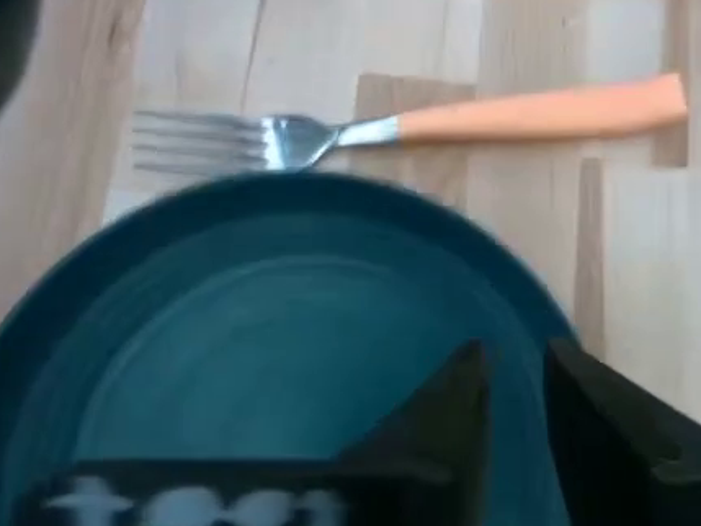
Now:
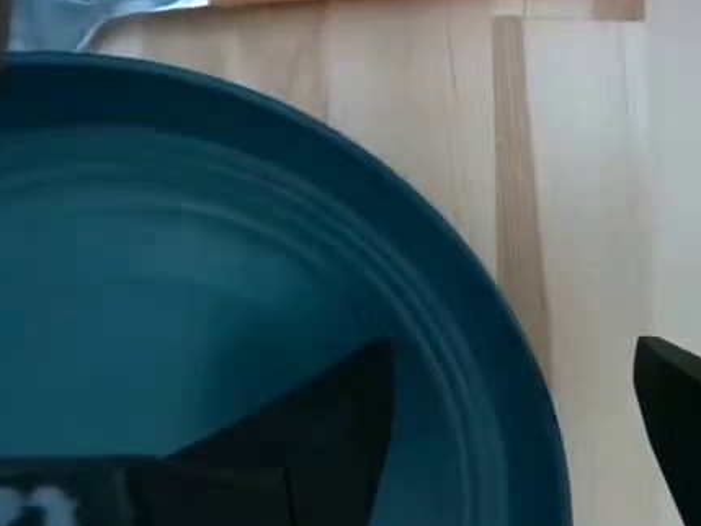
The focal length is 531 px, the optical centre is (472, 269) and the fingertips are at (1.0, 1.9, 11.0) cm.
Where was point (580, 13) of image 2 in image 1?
[643, 160]
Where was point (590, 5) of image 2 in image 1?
[650, 156]
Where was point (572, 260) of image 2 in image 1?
[627, 338]
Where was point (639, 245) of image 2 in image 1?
[678, 331]
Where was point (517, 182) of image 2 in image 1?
[590, 275]
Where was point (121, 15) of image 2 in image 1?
[341, 144]
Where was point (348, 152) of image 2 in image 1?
[469, 227]
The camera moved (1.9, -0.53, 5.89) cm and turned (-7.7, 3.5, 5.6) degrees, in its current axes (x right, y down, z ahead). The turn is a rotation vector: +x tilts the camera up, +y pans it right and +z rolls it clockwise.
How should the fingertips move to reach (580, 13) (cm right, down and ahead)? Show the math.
In image 1: (643, 160)
Lens distortion: small
Corrected for the turn = (643, 160) rotated by (7.7, -3.5, -5.6) degrees = (599, 71)
Shift in y = 71 - 13 = 58 px
Pixels from centre = 71 - 269 = -198 px
Depth = (focal length × move down - pixels from centre × move ahead) / shift = (531 × (-0.53) - (-198) × 5.89) / 58 = (-281.43 - (-1166.22)) / 58 = 884.79 / 58 = 15.3 cm
Right of the camera = (x - centre x) × depth / focal length = (580 - 472) × 15.3 / 531 = 3.1 cm
Down from the camera = (y - centre y) × depth / focal length = (13 - 269) × 15.3 / 531 = -7.4 cm
From the fingertips = (right, down, depth) - fingertips = (3.1, -7.4, 15.3) - (1.0, 1.9, 11.0) = (2.1, -9.3, 4.3) cm
Between the fingers? no
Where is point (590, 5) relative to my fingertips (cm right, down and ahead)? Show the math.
In image 1: (650, 156)
Lens distortion: small
Corrected for the turn = (650, 156) rotated by (7.7, -3.5, -5.6) degrees = (605, 66)
Shift in y = 66 - 5 = 61 px
Pixels from centre = 66 - 269 = -203 px
Depth = (focal length × move down - pixels from centre × move ahead) / shift = (531 × (-0.53) - (-203) × 5.89) / 61 = (-281.43 - (-1195.67)) / 61 = 914.24 / 61 = 15.0 cm
Right of the camera = (x - centre x) × depth / focal length = (590 - 472) × 15.0 / 531 = 3.3 cm
Down from the camera = (y - centre y) × depth / focal length = (5 - 269) × 15.0 / 531 = -7.5 cm
From the fingertips = (right, down, depth) - fingertips = (3.3, -7.5, 15.0) - (1.0, 1.9, 11.0) = (2.3, -9.4, 4.0) cm
Between the fingers? no
